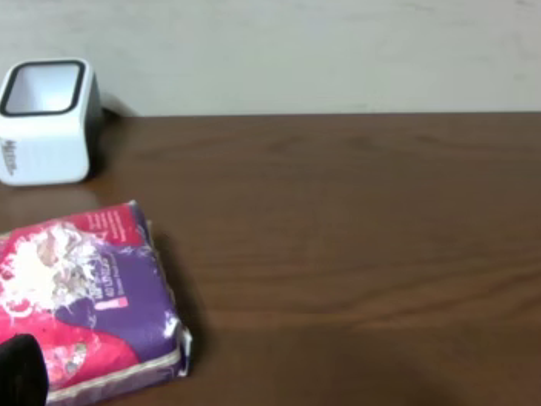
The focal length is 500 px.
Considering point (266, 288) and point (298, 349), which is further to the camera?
point (266, 288)

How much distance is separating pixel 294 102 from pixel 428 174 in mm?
202

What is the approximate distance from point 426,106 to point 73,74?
0.402 metres

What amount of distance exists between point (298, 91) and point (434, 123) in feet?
0.538

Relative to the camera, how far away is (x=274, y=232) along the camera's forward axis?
0.405m

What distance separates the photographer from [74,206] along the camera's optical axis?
17.71 inches

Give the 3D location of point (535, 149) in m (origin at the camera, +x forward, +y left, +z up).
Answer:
(0.515, -0.281, 0.056)

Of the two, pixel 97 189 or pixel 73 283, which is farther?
pixel 97 189

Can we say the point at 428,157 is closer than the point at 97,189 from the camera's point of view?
No

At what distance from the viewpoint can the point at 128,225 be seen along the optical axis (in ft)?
1.063

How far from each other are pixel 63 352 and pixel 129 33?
0.422 meters

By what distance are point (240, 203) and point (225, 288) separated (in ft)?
0.356

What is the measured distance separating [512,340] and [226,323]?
0.585 feet

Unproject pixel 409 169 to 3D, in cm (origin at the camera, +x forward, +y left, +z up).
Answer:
(48.5, -13.7, 3.2)

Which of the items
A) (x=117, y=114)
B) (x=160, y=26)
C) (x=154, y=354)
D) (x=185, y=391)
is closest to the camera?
(x=154, y=354)

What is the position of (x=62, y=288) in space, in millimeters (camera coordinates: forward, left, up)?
(267, 110, -45)

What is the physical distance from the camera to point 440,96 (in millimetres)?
597

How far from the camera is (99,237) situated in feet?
1.013

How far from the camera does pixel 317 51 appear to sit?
572 millimetres

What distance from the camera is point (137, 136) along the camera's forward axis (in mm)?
568

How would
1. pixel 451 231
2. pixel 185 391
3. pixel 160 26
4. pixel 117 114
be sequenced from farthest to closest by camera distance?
1. pixel 117 114
2. pixel 160 26
3. pixel 451 231
4. pixel 185 391

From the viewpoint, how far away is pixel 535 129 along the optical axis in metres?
0.556

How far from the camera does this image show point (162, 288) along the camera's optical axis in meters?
0.277
